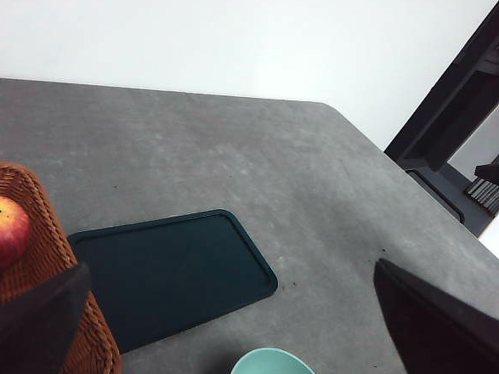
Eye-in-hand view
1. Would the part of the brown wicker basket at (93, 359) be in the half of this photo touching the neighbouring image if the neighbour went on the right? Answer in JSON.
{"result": "no"}
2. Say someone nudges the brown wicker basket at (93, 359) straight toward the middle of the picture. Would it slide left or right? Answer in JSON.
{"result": "right"}
